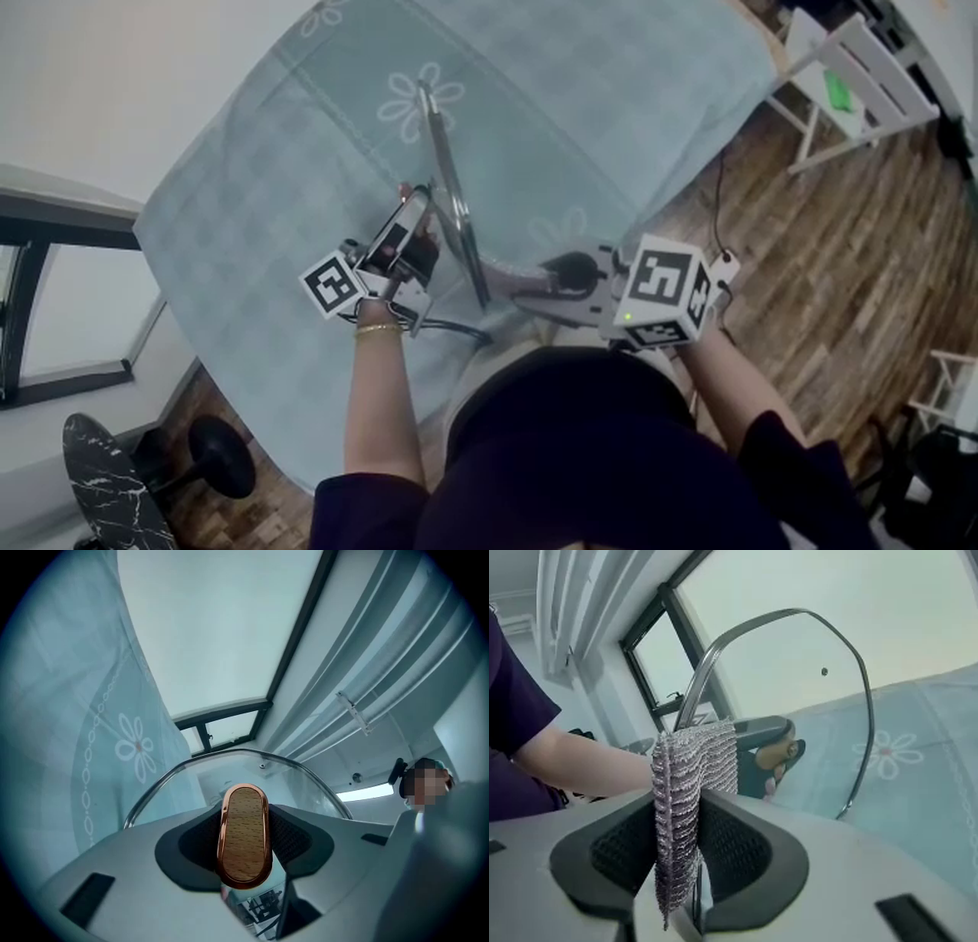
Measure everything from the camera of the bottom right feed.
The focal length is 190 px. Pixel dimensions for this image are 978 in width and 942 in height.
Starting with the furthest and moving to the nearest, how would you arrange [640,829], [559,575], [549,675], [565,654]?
[549,675] → [565,654] → [559,575] → [640,829]

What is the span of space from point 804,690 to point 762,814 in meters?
1.145

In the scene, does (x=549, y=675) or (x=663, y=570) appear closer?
(x=663, y=570)

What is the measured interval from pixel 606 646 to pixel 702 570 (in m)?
1.328

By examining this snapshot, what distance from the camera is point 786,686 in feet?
3.750

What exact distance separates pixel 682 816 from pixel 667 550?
131.0cm

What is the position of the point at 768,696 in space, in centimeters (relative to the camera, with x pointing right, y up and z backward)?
(23.8, 31.8, -123.6)

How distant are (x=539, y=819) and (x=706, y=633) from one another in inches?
55.94

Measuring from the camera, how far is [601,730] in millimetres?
2101

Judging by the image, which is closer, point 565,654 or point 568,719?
point 565,654

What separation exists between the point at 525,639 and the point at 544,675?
25.70 inches

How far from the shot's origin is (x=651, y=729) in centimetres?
193.3

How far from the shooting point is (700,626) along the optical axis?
1.178 metres

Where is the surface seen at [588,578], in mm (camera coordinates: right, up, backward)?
(-922, 1095, -675)

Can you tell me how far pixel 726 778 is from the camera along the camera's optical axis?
0.132 meters

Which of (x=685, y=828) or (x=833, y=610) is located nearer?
(x=685, y=828)

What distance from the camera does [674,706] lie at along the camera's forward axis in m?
1.727

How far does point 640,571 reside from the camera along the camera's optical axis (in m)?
0.739

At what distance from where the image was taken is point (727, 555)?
79.7 cm

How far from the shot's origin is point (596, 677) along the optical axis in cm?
177.8

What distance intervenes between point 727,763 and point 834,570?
43.40 inches

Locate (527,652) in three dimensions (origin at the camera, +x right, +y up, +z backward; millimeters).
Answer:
(-2763, 1129, -1347)

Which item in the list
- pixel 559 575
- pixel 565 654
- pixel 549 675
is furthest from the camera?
pixel 549 675
